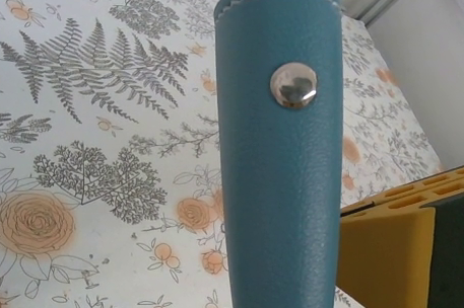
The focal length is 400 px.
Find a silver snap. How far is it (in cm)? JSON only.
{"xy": [293, 81], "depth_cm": 5.5}
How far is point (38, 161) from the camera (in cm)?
24.6
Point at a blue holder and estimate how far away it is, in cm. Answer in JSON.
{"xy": [275, 20], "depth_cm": 5.4}
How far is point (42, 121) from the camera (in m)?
0.260
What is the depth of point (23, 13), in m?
0.287
